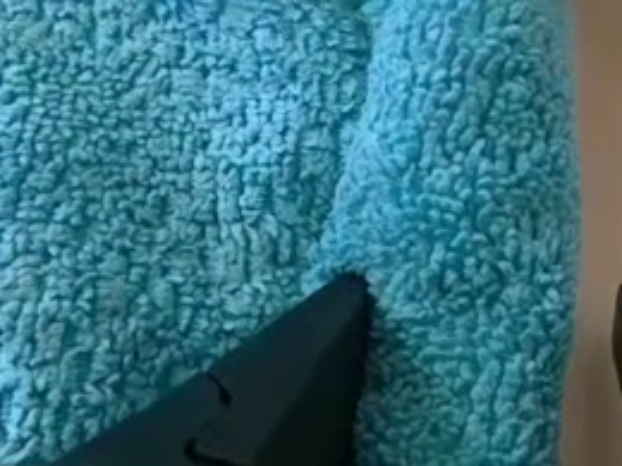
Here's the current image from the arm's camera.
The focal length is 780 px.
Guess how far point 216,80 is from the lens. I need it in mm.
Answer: 128
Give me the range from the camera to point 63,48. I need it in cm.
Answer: 13.1
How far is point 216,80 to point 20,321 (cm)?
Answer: 4.6
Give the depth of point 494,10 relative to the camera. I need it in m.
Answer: 0.105
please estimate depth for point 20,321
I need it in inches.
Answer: 4.7
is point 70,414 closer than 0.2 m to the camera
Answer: yep
